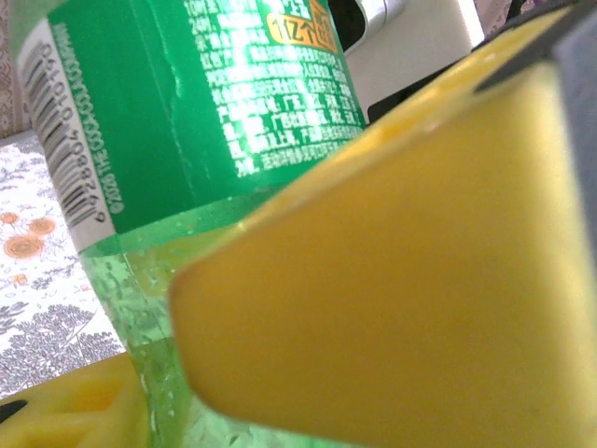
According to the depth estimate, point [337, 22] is 11.5 cm from the camera.
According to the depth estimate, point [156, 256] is 6.0 cm from the camera.
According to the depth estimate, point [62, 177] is 6.6 cm from the camera.
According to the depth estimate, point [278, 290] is 3.3 cm from the camera.
